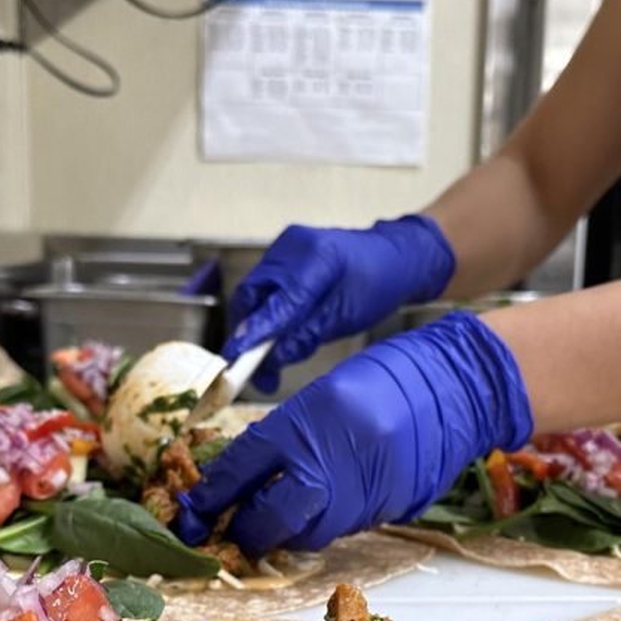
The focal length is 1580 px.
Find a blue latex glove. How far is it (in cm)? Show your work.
Location: (366, 440)
Edges: (180, 534), (514, 361)
Span in the image = √((514 - 180)² + (534 - 361)²) = 376 px
True span ≈ 16.2 cm
Depth = focal length · true span / span in the image = 1580 · 16.2 / 376 = 68.1 cm
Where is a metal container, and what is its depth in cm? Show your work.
Location: (113, 315)
Edges: (3, 311), (211, 320)
Span in the image = √((211 - 3)² + (320 - 311)²) = 208 px
True span ≈ 14.7 cm
Depth = focal length · true span / span in the image = 1580 · 14.7 / 208 = 111.7 cm
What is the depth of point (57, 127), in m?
1.351
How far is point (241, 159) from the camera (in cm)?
136.9
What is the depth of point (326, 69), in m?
1.359
